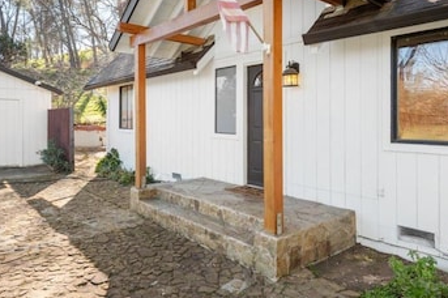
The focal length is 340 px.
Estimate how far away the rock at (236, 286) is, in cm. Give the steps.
Endpoints: (224, 292), (245, 280)
Actual size ≈ 24.7 cm
Apparent size = √((245 - 224)² + (292 - 280)²) = 24 px
Depth = focal length × actual size / apparent size = 340 × 24.7 / 24 = 349.9 cm
